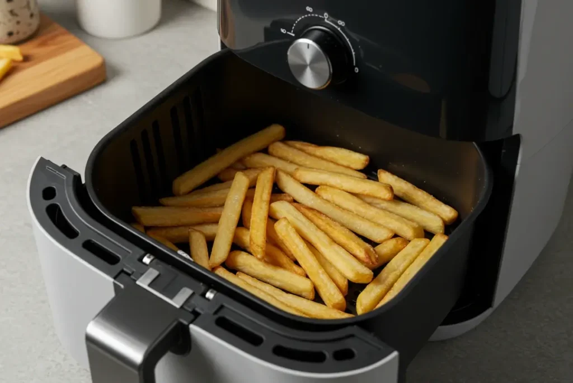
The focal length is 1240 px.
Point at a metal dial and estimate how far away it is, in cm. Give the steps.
Position in the image: (318, 58)
Opposite edges: (296, 39), (342, 80)
Size in the image = √((342 − 296)² + (80 − 39)²) = 62 px
Actual size ≈ 3.4 cm
Depth = focal length × actual size ÷ size in the image = 1240 × 3.4 ÷ 62 = 68.0 cm
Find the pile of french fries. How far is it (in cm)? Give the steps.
Position in the image: (300, 223)
Opposite edges: (135, 207), (442, 244)
Size in the image = √((442 − 135)² + (244 − 207)²) = 309 px
Actual size ≈ 19.5 cm
Depth = focal length × actual size ÷ size in the image = 1240 × 19.5 ÷ 309 = 78.3 cm
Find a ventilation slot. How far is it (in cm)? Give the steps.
Position in the image: (160, 157)
Opposite edges: (154, 120), (166, 190)
Size in the image = √((166 − 154)² + (190 − 120)²) = 71 px
Actual size ≈ 4.6 cm
Depth = focal length × actual size ÷ size in the image = 1240 × 4.6 ÷ 71 = 80.3 cm
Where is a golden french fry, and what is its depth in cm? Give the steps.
Position in the image: (332, 210)
Opposite edges: (276, 178), (388, 238)
Size in the image = √((388 − 276)² + (238 − 178)²) = 127 px
Actual size ≈ 8.1 cm
Depth = focal length × actual size ÷ size in the image = 1240 × 8.1 ÷ 127 = 79.1 cm
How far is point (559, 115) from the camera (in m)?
0.73
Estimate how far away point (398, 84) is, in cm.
68.7
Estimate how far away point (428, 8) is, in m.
0.66
